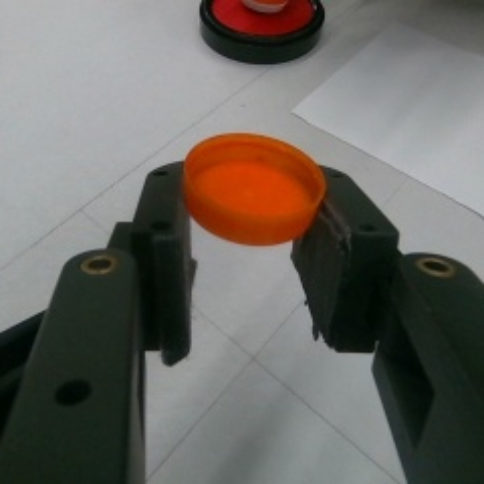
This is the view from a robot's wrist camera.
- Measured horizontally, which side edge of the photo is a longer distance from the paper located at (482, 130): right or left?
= left
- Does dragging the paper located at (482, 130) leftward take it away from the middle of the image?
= no
